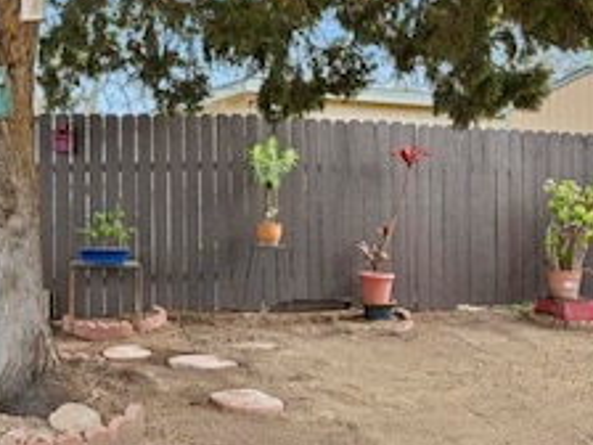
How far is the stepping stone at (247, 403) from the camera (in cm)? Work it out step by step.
Edge pixels: (210, 396), (284, 405)
Actual size ~ 35.6 cm
Apparent size = sqrt((284 - 210)**2 + (405 - 396)**2) = 75 px
Focal length ~ 720 px
Depth = focal length * actual size / apparent size = 720 * 35.6 / 75 = 341.8 cm
